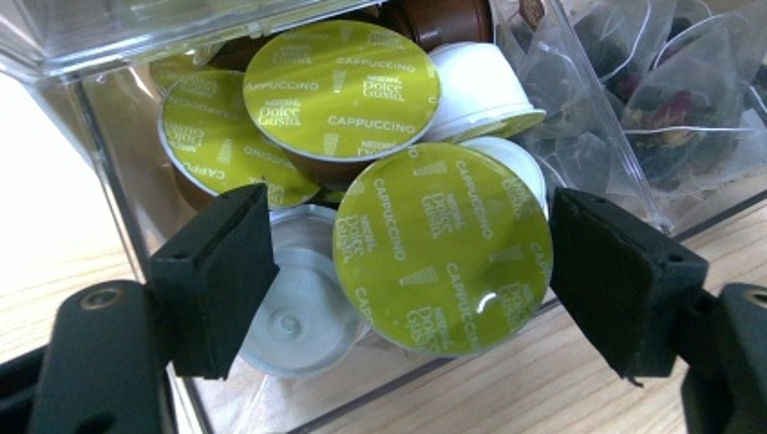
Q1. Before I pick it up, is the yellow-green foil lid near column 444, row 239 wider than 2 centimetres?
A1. Yes

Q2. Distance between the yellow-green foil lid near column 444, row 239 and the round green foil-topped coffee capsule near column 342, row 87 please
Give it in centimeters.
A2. 4.8

